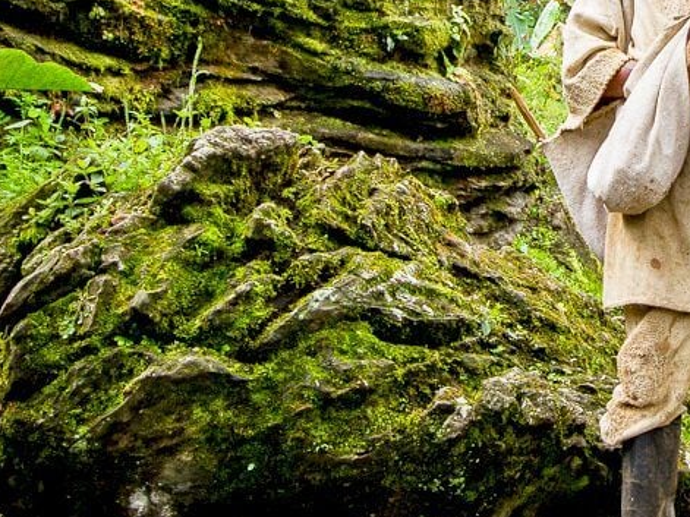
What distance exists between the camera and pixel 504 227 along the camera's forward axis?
539cm

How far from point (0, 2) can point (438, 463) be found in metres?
3.21

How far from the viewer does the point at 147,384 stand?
2.79 meters

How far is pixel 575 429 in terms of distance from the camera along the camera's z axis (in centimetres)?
291

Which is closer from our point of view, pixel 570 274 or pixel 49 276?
pixel 49 276

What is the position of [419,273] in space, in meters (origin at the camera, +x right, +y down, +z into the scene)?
(0.23, 0.04, 3.28)

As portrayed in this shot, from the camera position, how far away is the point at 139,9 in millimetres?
5084

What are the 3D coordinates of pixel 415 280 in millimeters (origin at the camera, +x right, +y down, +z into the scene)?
(207, 63, 3210)

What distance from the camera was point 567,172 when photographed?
120 inches

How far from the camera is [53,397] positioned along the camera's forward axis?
2843mm

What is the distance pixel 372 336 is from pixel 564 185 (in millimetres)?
686

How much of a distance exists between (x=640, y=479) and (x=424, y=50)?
322 cm

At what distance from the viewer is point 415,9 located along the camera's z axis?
556cm

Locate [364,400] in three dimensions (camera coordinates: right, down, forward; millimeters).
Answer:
(52, 360, 2838)

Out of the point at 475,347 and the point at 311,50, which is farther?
the point at 311,50

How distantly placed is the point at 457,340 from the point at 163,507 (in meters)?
0.92

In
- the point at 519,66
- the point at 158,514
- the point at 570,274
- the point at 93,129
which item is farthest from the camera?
the point at 519,66

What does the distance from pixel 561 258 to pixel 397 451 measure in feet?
9.86

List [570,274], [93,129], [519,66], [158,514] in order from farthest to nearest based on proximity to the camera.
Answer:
[519,66]
[570,274]
[93,129]
[158,514]

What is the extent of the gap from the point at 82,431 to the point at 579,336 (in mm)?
1662

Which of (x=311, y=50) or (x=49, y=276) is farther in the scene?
(x=311, y=50)

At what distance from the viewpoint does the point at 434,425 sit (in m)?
2.80

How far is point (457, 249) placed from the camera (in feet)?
12.1
